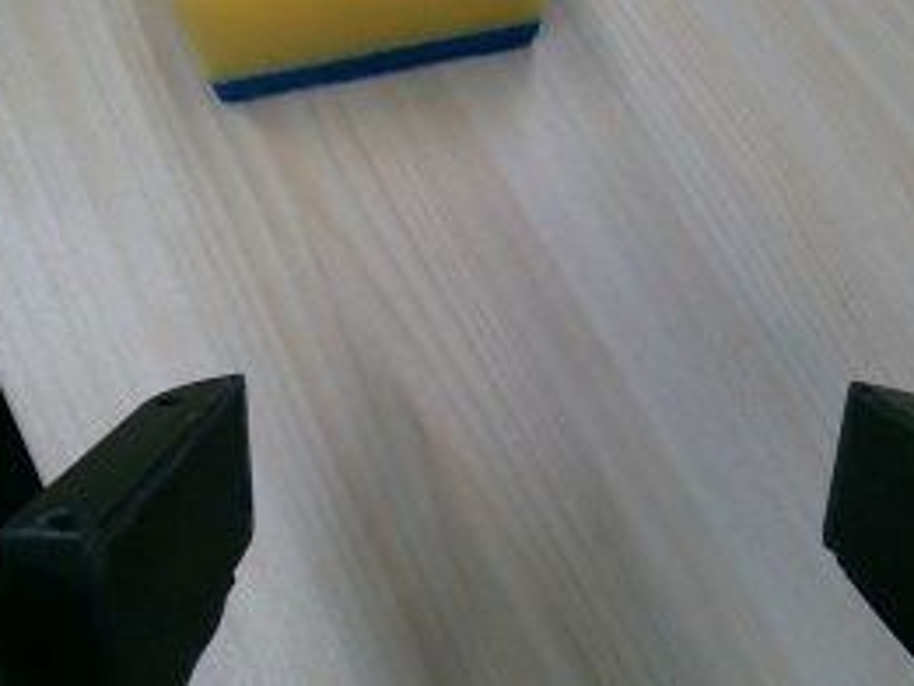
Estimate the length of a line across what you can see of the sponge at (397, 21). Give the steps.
True size ~ 7.0 cm
Endpoints: (180, 21), (541, 21)
Size in pixels = 541 - 180 = 361 px
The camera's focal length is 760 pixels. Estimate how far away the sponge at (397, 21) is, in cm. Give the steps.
Distance = focal length * true size / size in pixels = 760 * 7.0 / 361 = 14.7 cm
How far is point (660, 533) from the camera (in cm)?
14.4
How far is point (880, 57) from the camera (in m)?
0.165
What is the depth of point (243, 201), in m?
0.155
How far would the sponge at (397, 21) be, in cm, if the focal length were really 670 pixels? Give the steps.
Distance = focal length * true size / size in pixels = 670 * 7.0 / 361 = 13.0 cm
